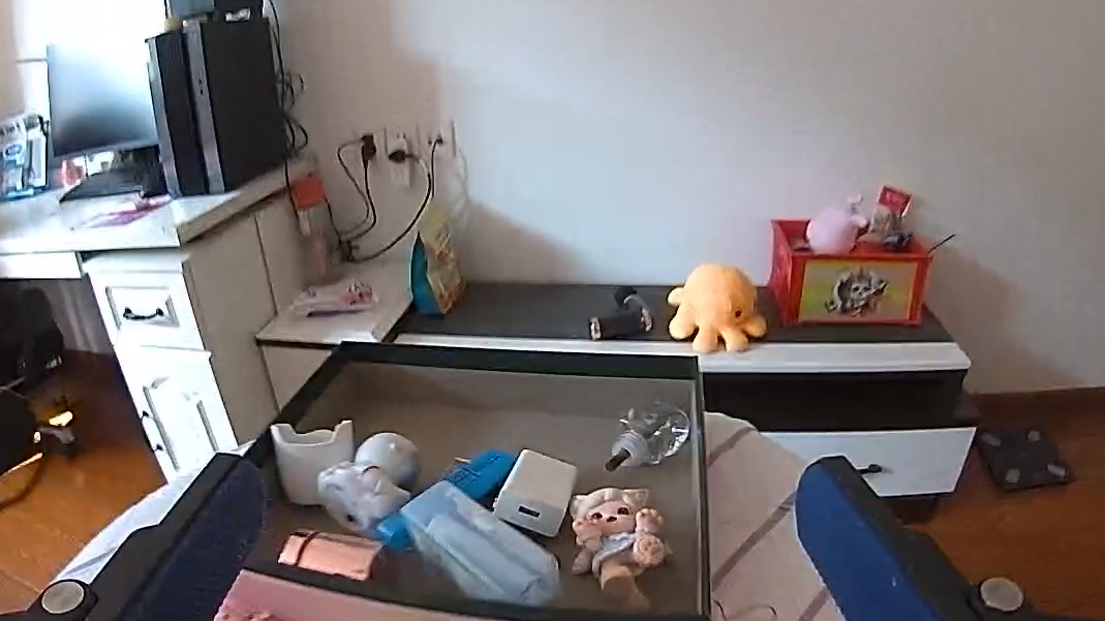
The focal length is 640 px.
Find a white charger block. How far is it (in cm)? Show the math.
Position in the image: (535, 484)
Edge pixels: (504, 481), (568, 506)
Span in the image = √((568 − 504)² + (506 − 481)²) = 69 px
True span ≈ 4.0 cm
Distance from the camera = focal length × true span / span in the image = 640 × 4.0 / 69 = 37.1 cm
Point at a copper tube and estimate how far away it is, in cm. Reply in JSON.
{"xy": [329, 553], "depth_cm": 30.0}
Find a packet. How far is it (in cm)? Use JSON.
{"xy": [482, 551], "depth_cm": 28.8}
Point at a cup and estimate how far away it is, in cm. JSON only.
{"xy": [311, 458], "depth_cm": 37.9}
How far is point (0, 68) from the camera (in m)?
1.624
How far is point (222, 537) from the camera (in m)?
0.088
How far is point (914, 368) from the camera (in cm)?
105.2
